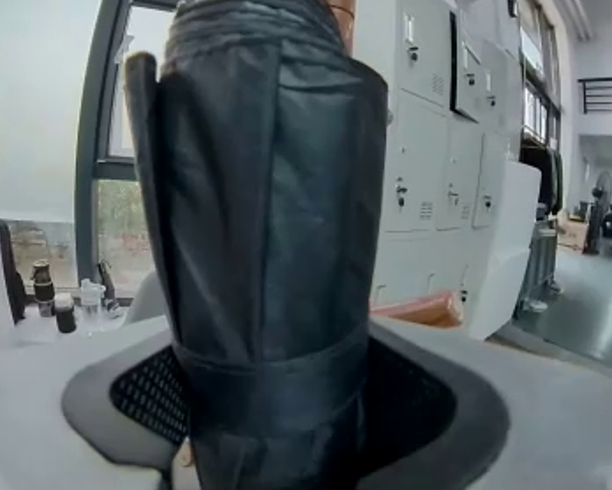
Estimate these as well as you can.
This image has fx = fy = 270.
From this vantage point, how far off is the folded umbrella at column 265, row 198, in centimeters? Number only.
5.7

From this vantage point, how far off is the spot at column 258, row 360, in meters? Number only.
0.070

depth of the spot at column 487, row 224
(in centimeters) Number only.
117.3

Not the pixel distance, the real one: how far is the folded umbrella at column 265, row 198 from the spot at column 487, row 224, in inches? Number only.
56.1

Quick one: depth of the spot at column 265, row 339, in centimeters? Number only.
6.8

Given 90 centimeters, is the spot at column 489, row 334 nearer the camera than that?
no

